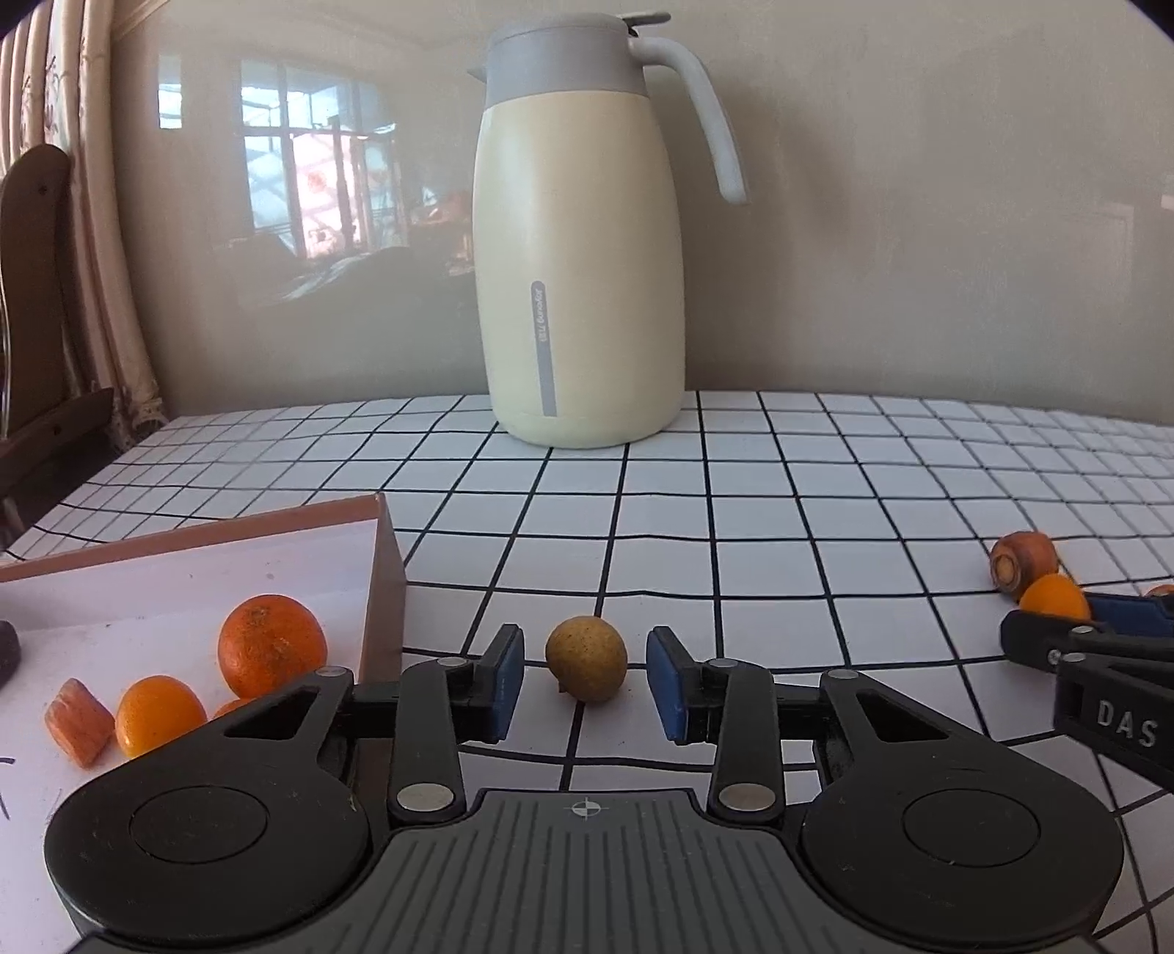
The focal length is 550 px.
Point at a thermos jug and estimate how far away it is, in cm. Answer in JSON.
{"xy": [579, 243], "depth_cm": 27.8}
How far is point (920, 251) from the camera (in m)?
0.358
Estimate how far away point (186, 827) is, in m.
0.044
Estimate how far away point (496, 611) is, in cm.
22.1
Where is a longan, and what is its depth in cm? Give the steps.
Pixel: (587, 658)
Edges: (555, 677), (623, 641)
Apparent size = sqrt((623 - 555)^2 + (677 - 641)^2) = 77 px
Real size ≈ 2.5 cm
Depth = focal length * real size / apparent size = 550 * 2.5 / 77 = 17.9 cm
